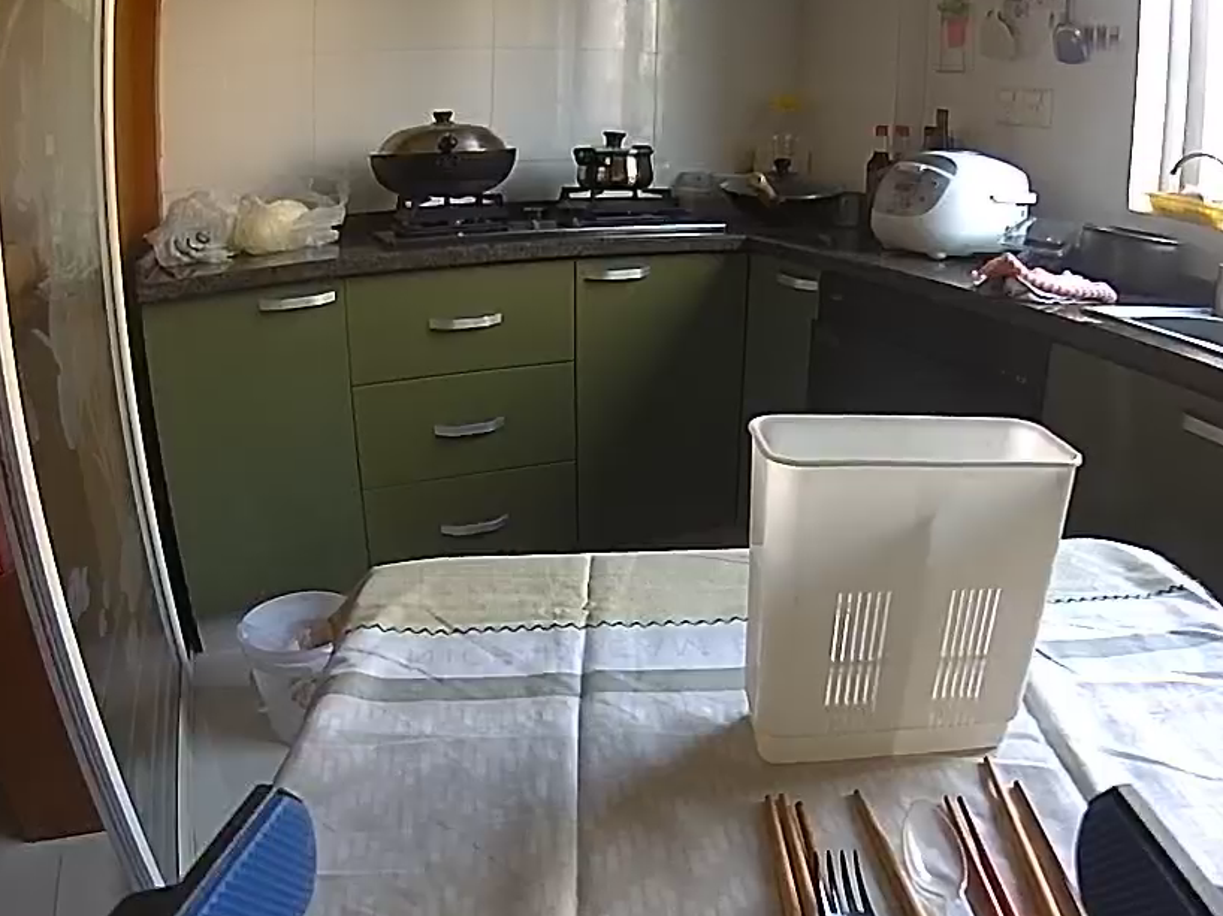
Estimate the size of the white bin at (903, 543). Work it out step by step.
True size ≈ 16.6 cm
Edges: (907, 754), (915, 418)
Size in the image = √((915 - 907)² + (754 - 418)²) = 336 px
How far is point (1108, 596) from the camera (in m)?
0.608
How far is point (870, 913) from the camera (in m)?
0.346
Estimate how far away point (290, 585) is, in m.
1.824
